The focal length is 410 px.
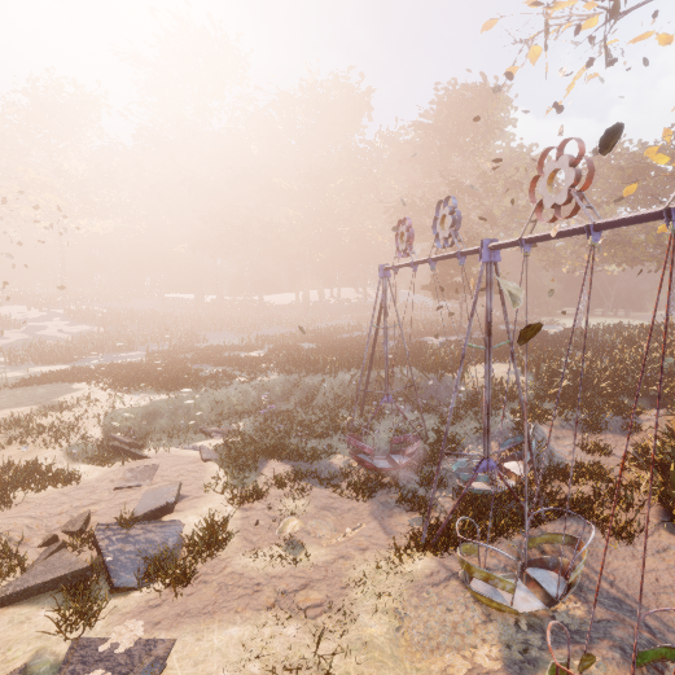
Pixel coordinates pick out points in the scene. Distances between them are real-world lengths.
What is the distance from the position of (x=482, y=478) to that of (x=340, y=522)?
3.75 meters

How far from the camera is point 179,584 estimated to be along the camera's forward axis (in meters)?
7.35

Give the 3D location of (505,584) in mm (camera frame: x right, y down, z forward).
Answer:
(2640, 3886, 6174)

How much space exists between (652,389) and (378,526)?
48.5 ft

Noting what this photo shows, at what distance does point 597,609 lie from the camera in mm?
6807

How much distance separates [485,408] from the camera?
27.4 feet

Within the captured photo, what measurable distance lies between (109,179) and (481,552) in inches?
2406

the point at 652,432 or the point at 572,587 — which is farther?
the point at 652,432

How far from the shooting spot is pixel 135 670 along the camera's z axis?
18.8ft

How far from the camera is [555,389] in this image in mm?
17325

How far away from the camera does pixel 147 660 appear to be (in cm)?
589

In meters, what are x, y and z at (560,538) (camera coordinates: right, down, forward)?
(4.12, 3.72, 7.31)

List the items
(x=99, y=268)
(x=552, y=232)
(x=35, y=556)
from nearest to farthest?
(x=552, y=232) → (x=35, y=556) → (x=99, y=268)

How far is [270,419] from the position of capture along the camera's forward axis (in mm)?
17761

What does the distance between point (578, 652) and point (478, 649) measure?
1.45 metres

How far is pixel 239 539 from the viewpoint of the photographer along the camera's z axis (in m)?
9.27

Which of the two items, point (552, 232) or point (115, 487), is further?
point (115, 487)

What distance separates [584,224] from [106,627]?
9751 mm

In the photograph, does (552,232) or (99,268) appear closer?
(552,232)

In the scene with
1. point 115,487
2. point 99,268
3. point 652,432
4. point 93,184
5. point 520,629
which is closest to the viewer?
point 520,629

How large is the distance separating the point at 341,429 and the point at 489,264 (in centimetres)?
967

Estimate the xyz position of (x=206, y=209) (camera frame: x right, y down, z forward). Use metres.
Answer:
(-18.51, -17.97, 60.82)

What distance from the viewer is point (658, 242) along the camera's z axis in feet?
124
